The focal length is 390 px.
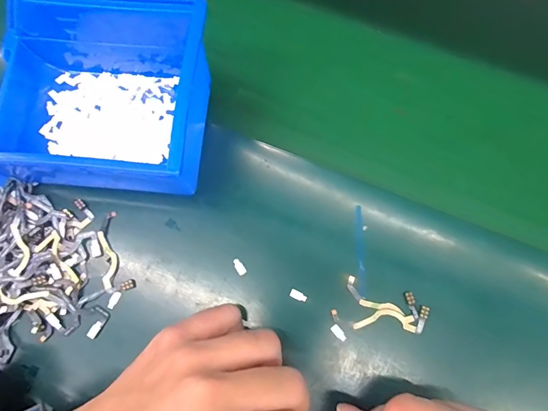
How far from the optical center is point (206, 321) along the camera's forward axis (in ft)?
0.700

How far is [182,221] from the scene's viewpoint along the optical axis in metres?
0.267

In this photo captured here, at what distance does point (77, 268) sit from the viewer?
0.257 m

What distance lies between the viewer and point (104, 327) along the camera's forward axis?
0.815 ft

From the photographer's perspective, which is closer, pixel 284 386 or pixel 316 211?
pixel 284 386

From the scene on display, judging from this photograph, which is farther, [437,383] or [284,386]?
[437,383]

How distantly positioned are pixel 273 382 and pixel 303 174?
136 mm

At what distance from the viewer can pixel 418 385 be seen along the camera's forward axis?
0.784ft

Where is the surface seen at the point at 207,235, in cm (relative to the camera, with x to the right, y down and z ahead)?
(-4.5, 2.0, 26.4)

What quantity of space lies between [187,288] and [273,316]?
58 millimetres

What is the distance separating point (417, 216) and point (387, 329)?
3.03 inches

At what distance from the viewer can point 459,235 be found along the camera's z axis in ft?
0.846

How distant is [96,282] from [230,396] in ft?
0.424

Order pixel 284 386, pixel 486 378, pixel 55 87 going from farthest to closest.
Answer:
pixel 55 87, pixel 486 378, pixel 284 386

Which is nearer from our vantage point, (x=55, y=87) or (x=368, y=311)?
(x=368, y=311)

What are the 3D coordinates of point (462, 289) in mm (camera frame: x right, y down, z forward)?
(120, 54, 249)

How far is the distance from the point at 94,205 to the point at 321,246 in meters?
0.157

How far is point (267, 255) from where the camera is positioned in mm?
258

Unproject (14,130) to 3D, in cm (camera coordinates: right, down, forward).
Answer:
(-16.9, -4.9, 25.6)

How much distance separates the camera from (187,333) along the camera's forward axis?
206 millimetres

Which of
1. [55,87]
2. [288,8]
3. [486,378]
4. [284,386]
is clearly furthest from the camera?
[288,8]

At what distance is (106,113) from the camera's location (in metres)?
0.283

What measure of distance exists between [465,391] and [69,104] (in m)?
0.324
